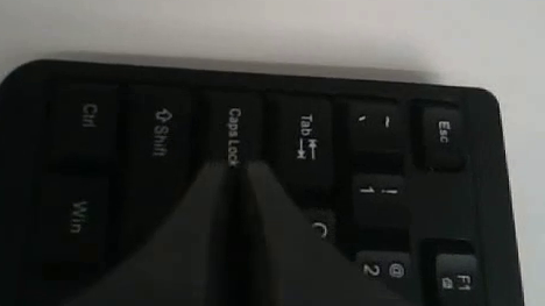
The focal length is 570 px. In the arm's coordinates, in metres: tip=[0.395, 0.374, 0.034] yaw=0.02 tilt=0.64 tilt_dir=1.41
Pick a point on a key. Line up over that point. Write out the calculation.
Key: pixel (304, 161)
Spot straight below the gripper: (210, 231)
Offset right in the image ≈ 0.021 m
Offset up in the image ≈ 0.018 m
Image right, in the arm's axes = (cos(yaw), sin(yaw)) = (cos(0.02), sin(0.02)) = (1.000, 0.020)
Image up, in the arm's axes = (-sin(yaw), cos(yaw)) = (-0.020, 1.000)
Move = offset right * image right + offset up * image up = 0.021 * (1.000, 0.020) + 0.018 * (-0.020, 1.000) = (0.021, 0.018) m
Goal = tip + move = (0.395, 0.374) + (0.021, 0.018) = (0.416, 0.392) m
Length of the move = sqrt(0.021^2 + 0.018^2) = 0.028 m
Lined up before moving (within 0.02 m)? 0.028 >= 0.02, so no
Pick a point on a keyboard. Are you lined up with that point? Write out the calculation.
Keyboard: pixel (92, 151)
Spot straight below the gripper: (210, 231)
Offset right in the image ≈ -0.032 m
Offset up in the image ≈ 0.019 m
Image right, in the arm's axes = (cos(yaw), sin(yaw)) = (cos(0.02), sin(0.02)) = (1.000, 0.020)
Image up, in the arm's axes = (-sin(yaw), cos(yaw)) = (-0.020, 1.000)
Move = offset right * image right + offset up * image up = -0.032 * (1.000, 0.020) + 0.019 * (-0.020, 1.000) = (-0.032, 0.018) m
Goal = tip + move = (0.395, 0.374) + (-0.032, 0.018) = (0.363, 0.392) m
Length of the move = sqrt((-0.032)^2 + 0.018^2) = 0.037 m
Lined up (within 0.02 m)? 0.037 >= 0.02, so no
